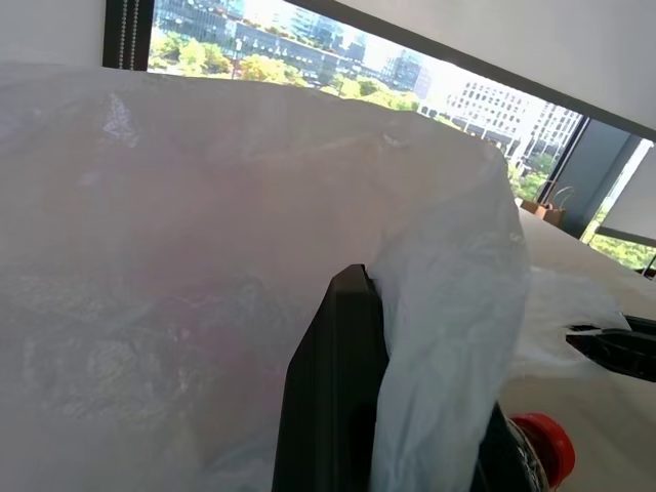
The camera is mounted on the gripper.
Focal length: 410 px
sensor-to-spot at pixel <298, 128> distance: 5.1in.
camera-to-spot at pixel <112, 140> distance: 4.9in.
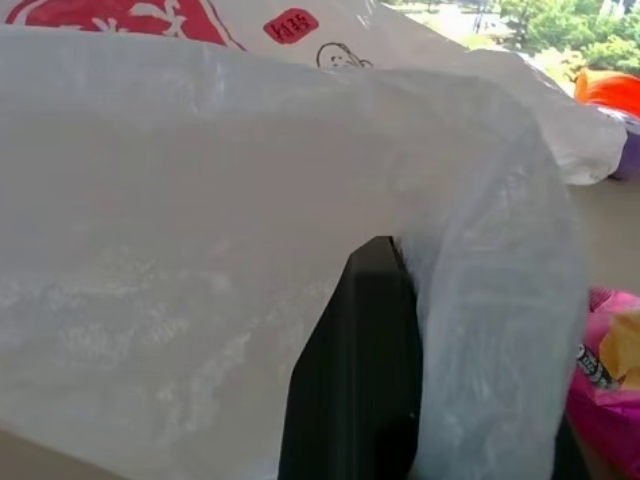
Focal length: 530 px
sensor-to-spot at pixel <311, 387> distance: 2.6in.
camera-to-spot at pixel <291, 449> distance: 2.5in.
